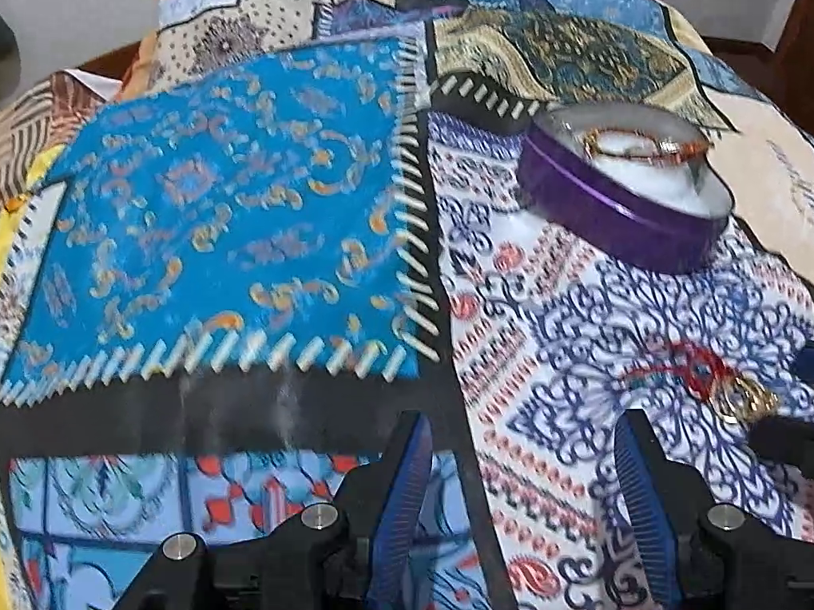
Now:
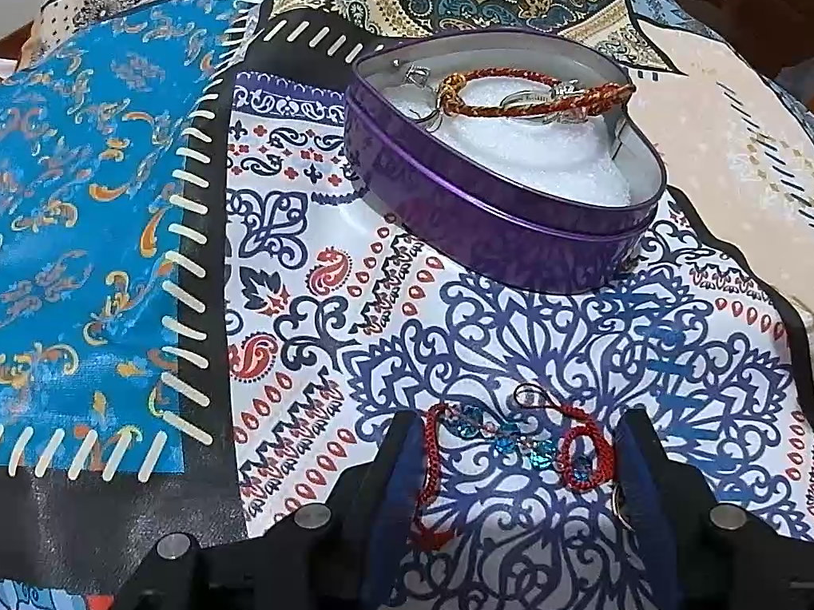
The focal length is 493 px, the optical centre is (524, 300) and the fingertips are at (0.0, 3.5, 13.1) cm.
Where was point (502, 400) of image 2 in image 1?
[641, 327]
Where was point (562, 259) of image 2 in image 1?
[670, 252]
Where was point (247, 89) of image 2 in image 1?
[437, 126]
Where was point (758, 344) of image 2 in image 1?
[795, 311]
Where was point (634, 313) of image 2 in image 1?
[716, 287]
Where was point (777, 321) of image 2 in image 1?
[808, 297]
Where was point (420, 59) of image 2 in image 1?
[565, 117]
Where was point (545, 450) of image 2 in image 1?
[669, 361]
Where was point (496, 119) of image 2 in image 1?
[622, 161]
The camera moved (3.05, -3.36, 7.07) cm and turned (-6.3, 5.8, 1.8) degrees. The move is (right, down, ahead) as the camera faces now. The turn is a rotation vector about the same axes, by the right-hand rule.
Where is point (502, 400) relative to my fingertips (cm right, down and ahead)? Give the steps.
Same point in image 1: (641, 327)
Lens distortion: small
Corrected for the turn = (641, 327) rotated by (6.3, -5.8, -1.8) degrees = (589, 270)
Disparity in y = 270 - 400 = -130 px
Pixels from centre = 270 - 300 = -30 px
Depth = (focal length * move down - pixels from centre * move ahead) / disparity = (493 * (-3.36) - (-30) * 7.07) / (-130) = (-1656.48 - (-212.1)) / (-130) = -1444.38 / (-130) = 11.1 cm
Right of the camera = (x - centre x) * depth / focal length = (502 - 524) * 11.1 / 493 = -0.5 cm
Down from the camera = (y - centre y) * depth / focal length = (400 - 300) * 11.1 / 493 = 2.3 cm
Offset = (right, down, depth) - fingertips = (-0.5, 2.3, 11.1) - (0.0, 3.5, 13.1) = (-0.5, -1.2, -2.0) cm
If I closed now, would that point be between the fingertips? maybe
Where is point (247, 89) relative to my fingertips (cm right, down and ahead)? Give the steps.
Same point in image 1: (437, 126)
Lens distortion: too large to triangulate
Estimated depth ~ 14.5 cm
Right of the camera ~ -10.0 cm
Down from the camera ~ -7.6 cm
Offset = (right, down, depth) - fingertips = (-10.0, -7.6, 14.5) - (0.0, 3.5, 13.1) = (-10.0, -11.1, 1.4) cm
If I closed now, would that point be between the fingertips? no
